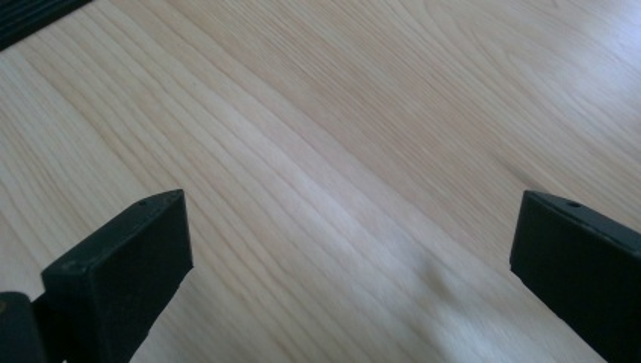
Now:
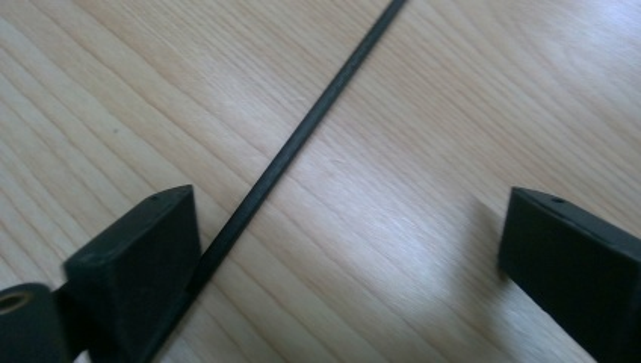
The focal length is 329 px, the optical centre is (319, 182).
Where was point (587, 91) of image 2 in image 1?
[518, 78]
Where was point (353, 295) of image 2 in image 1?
[348, 192]
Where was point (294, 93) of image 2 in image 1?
[315, 67]
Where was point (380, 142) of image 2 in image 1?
[373, 101]
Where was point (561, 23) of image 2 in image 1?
[504, 35]
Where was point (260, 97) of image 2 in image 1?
[293, 69]
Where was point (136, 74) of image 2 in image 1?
[210, 50]
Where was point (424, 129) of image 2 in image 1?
[403, 95]
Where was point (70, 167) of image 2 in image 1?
[163, 104]
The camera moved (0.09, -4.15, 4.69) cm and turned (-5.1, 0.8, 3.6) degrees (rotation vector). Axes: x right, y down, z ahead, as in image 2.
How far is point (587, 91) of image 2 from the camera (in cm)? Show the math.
In image 1: (518, 78)
Lens distortion: small
With the camera's turn undone = (518, 78) rotated by (5.1, -0.8, -3.6) degrees = (511, 33)
Parallax in x = 511 - 587 = -76 px
Pixels from centre = 511 - 319 = 192 px
Depth = (focal length * move right - pixels from centre * move ahead) / parallax = (329 * 0.09 - 192 * 4.69) / (-76) = (29.61 - 900.48) / (-76) = -870.87 / (-76) = 11.5 cm
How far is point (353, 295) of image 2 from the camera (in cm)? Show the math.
In image 1: (348, 192)
Lens distortion: small
With the camera's turn undone = (348, 192) rotated by (5.1, -0.8, -3.6) degrees = (343, 161)
Parallax in y = 161 - 295 = -134 px
Pixels from centre = 161 - 182 = -21 px
Depth = (focal length * move down - pixels from centre * move ahead) / parallax = (329 * (-4.15) - (-21) * 4.69) / (-134) = (-1365.35 - (-98.49)) / (-134) = -1266.86 / (-134) = 9.5 cm
